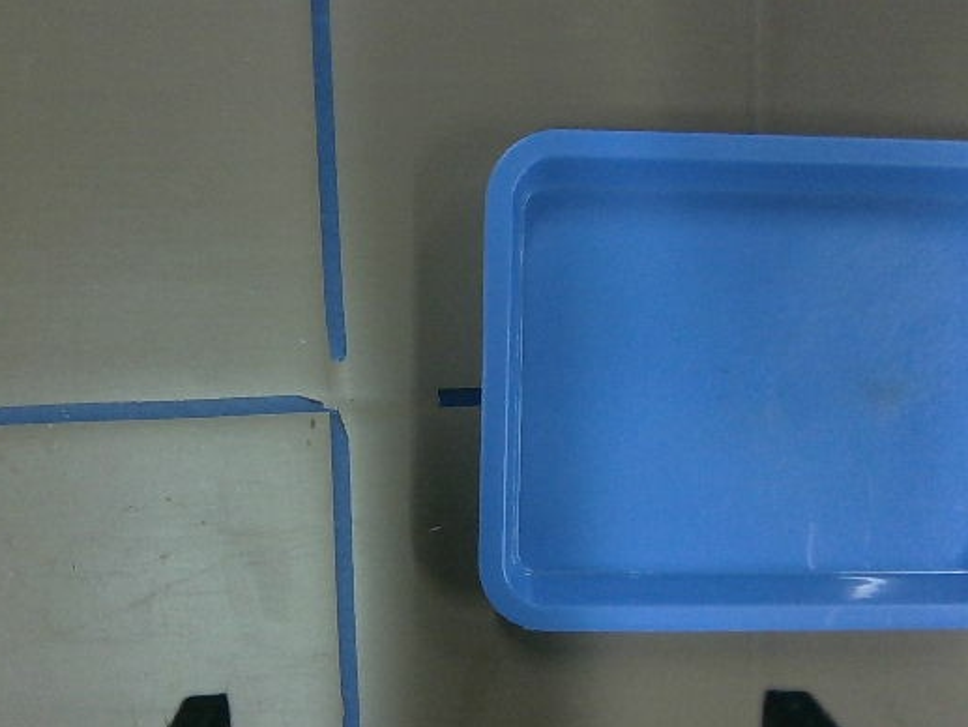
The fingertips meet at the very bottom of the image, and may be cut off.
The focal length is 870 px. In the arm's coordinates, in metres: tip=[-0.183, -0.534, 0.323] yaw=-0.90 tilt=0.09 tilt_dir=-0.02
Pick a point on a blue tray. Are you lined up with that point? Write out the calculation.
Blue tray: at (755, 358)
Going straight down, the gripper lands at: (426, 466)
Gap right in the image ≈ 0.188 m
Gap up in the image ≈ 0.056 m
Image right, in the arm's axes = (cos(yaw), sin(yaw)) = (cos(-0.90), sin(-0.90)) = (0.622, -0.783)
Image up, in the arm's axes = (-sin(yaw), cos(yaw)) = (0.783, 0.622)
Move = gap right × image right + gap up × image up = 0.188 × (0.622, -0.783) + 0.056 × (0.783, 0.622) = (0.161, -0.112) m
Goal = tip + move = (-0.183, -0.534) + (0.161, -0.112) = (-0.022, -0.646) m
Distance to move = √(0.161² + (-0.112)²) = 0.196 m
Lined up (within 0.02 m)? 0.196 ≥ 0.02, so no
